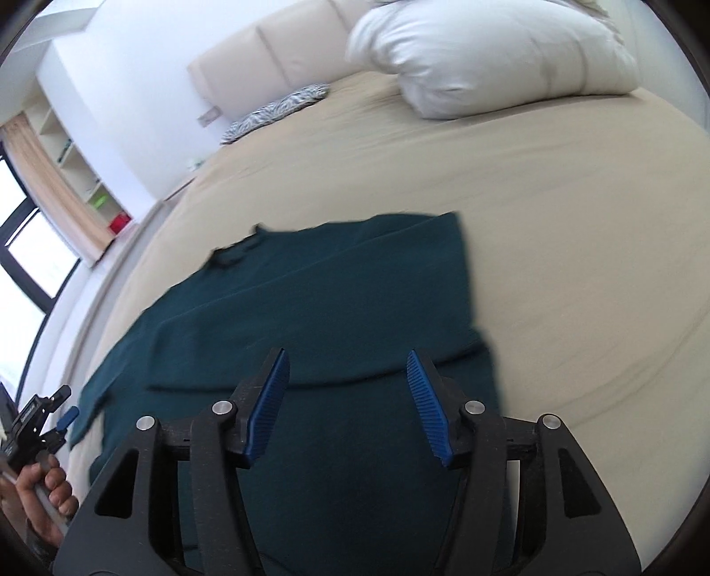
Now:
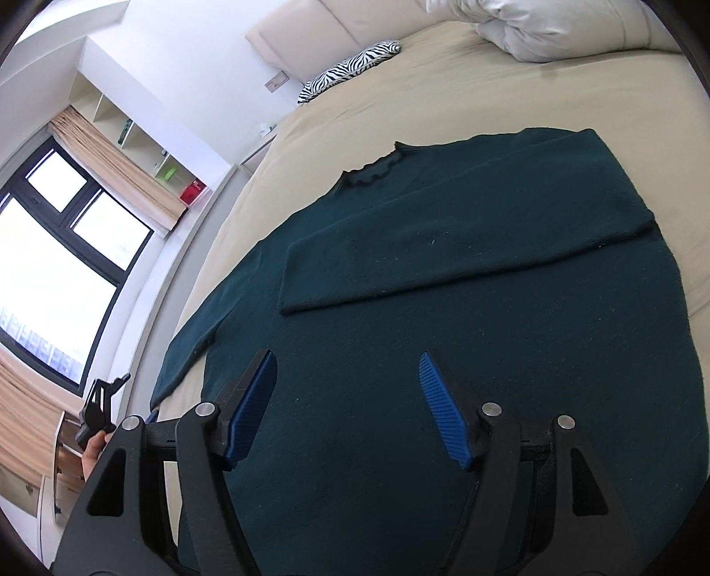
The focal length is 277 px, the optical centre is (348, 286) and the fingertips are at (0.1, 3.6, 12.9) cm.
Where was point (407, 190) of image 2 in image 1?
[250, 280]
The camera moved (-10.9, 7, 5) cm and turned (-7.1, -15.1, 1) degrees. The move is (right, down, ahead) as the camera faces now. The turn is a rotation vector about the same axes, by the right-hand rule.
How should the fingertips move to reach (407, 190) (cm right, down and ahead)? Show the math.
Same point in image 1: (250, 280)
Lens distortion: too large to triangulate
Depth by eye ≈ 33.2 cm
Right of the camera ≈ 7.5 cm
Down from the camera ≈ -12.3 cm
From the fingertips = (right, down, depth) - fingertips = (7.5, -12.3, 33.2) - (0.1, 3.6, 12.9) = (7.4, -15.9, 20.3) cm
Between the fingers? no
